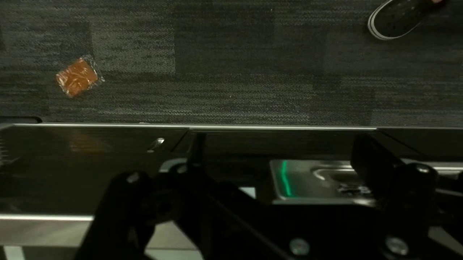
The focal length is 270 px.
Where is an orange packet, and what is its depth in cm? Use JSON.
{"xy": [77, 76], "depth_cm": 99.2}
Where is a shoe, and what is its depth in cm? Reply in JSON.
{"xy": [396, 18], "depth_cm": 82.8}
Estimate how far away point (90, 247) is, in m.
0.074
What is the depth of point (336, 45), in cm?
91.0
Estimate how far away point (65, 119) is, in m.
1.032
